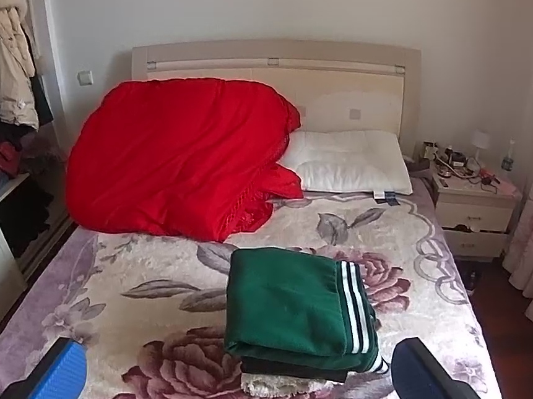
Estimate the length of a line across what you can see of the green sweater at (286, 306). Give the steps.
Physical size ≈ 29.9 cm
Edges: (227, 296), (375, 321)
Size in the image = √((375 - 227)² + (321 - 296)²) = 150 px
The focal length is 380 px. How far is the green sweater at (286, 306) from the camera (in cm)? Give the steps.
Distance from the camera = focal length × physical size / size in the image = 380 × 29.9 / 150 = 75.7 cm
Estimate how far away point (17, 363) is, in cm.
82.0
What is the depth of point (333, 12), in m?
1.45
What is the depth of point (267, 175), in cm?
134.7
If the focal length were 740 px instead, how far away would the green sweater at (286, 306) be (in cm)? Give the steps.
Distance from the camera = focal length × physical size / size in the image = 740 × 29.9 / 150 = 147.5 cm
